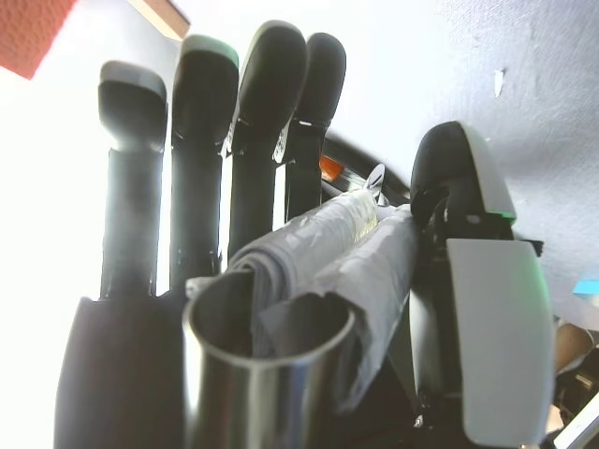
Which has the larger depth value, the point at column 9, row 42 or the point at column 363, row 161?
the point at column 363, row 161
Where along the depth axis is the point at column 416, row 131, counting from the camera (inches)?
8.2 inches
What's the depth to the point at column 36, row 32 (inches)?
4.3 inches
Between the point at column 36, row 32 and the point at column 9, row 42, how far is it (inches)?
0.5 inches
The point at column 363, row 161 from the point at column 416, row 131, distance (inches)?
4.7 inches
